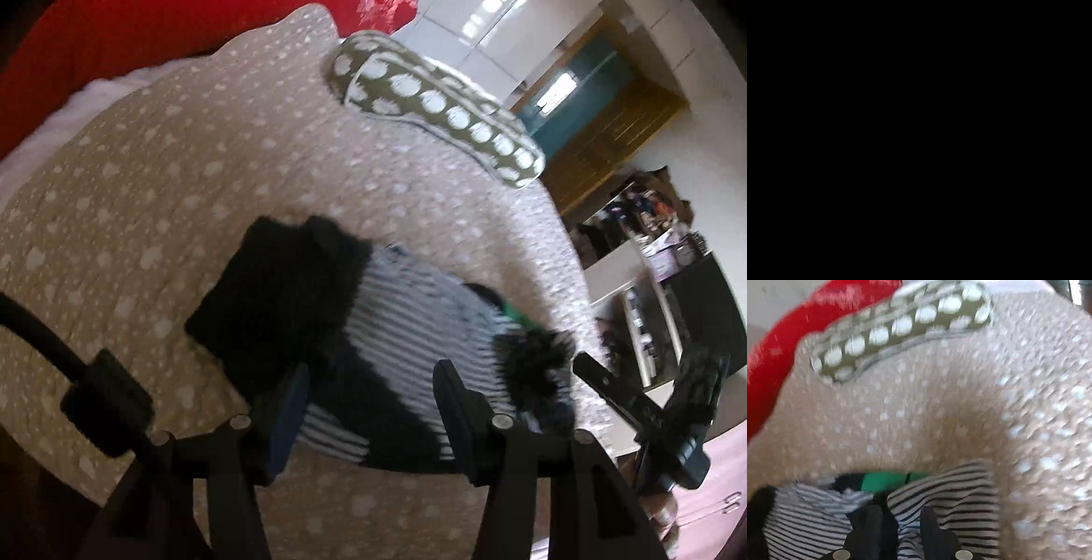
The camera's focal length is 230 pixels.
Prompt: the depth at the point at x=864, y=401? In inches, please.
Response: The depth at the point at x=864, y=401 is 14.3 in.

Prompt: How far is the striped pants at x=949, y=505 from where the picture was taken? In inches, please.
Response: The depth at the striped pants at x=949, y=505 is 6.1 in.

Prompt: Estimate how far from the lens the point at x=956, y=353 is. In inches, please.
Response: The point at x=956, y=353 is at a depth of 14.4 in.

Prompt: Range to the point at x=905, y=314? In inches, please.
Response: The point at x=905, y=314 is at a depth of 15.3 in.

